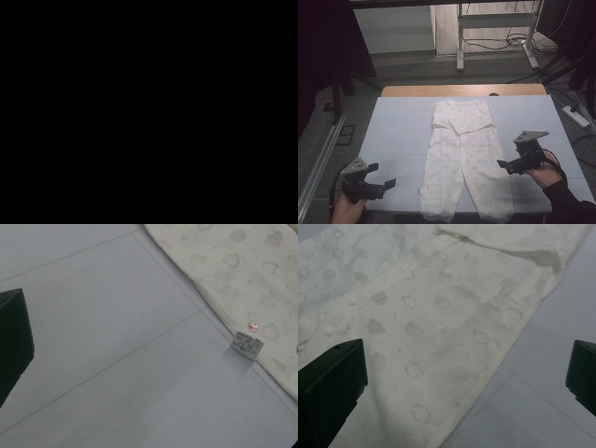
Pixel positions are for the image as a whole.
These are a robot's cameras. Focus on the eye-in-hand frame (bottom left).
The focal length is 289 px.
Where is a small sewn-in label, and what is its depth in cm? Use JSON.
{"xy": [247, 345], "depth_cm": 19.7}
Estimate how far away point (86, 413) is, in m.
0.165
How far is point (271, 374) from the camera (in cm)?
20.2
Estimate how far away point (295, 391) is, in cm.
19.7
